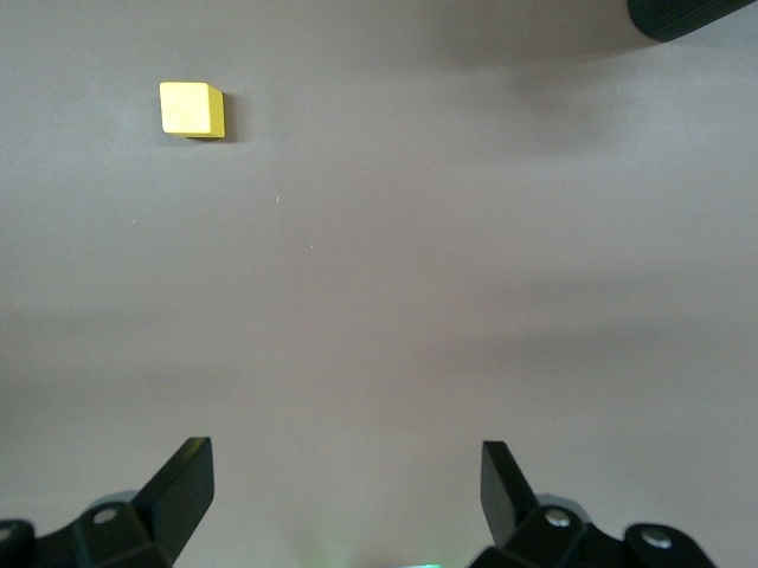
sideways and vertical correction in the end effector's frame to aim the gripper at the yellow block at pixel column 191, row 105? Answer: The alignment correction needed for the yellow block at pixel column 191, row 105 in gripper coordinates is 17.9 centimeters to the left and 20.6 centimeters up.
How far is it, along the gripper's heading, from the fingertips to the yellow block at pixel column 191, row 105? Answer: The forward distance from the fingertips along the gripper's pointing direction to the yellow block at pixel column 191, row 105 is 32.5 centimeters.
